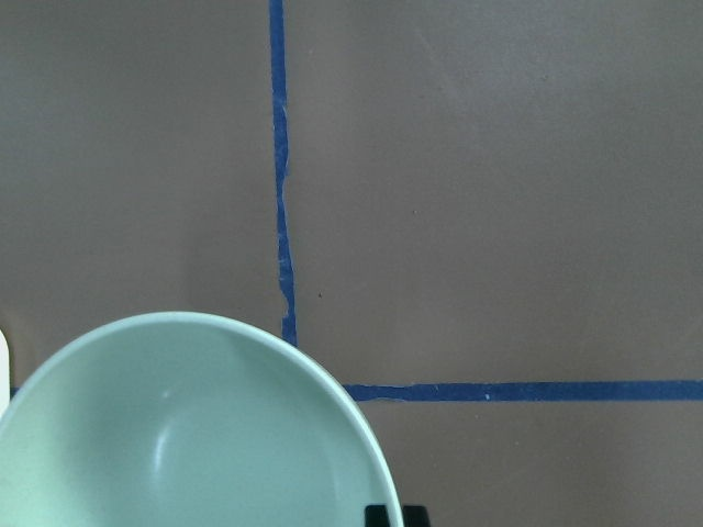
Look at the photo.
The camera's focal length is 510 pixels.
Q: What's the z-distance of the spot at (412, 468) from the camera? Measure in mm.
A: 283 millimetres.
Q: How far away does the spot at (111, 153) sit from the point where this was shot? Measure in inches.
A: 14.0 inches.
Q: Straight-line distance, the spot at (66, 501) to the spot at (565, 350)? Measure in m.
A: 0.231 metres.
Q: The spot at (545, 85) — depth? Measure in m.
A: 0.273 metres.
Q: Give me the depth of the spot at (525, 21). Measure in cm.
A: 27.8 centimetres.
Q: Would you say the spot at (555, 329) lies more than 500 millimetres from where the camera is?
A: No.
